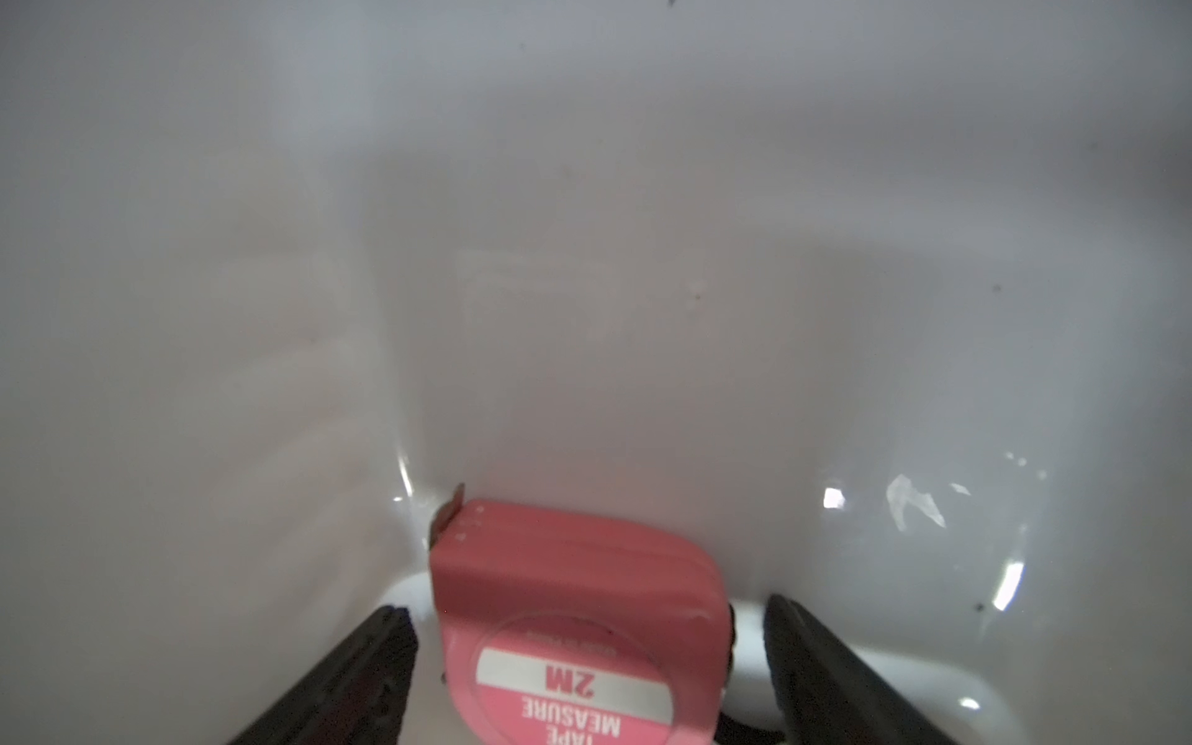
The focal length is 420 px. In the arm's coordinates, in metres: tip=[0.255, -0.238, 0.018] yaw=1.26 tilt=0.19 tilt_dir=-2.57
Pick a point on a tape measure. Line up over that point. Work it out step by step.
Tape measure: at (574, 611)
Going straight down, the gripper lands at: (589, 625)
Error right in the picture: about -0.002 m
Error up in the picture: about 0.016 m
Picture right, in the arm's axes = (cos(yaw), sin(yaw)) = (cos(1.26), sin(1.26)) = (0.306, 0.952)
Picture up, in the arm's axes = (-sin(yaw), cos(yaw)) = (-0.952, 0.306)
Move = error right * picture right + error up * picture up = -0.002 * (0.306, 0.952) + 0.016 * (-0.952, 0.306) = (-0.016, 0.003) m
Target = tip + move = (0.255, -0.238) + (-0.016, 0.003) = (0.239, -0.235) m
Distance to move = sqrt((-0.016)^2 + 0.003^2) = 0.016 m
Lined up before moving (within 0.02 m)? 0.016 < 0.02, so yes
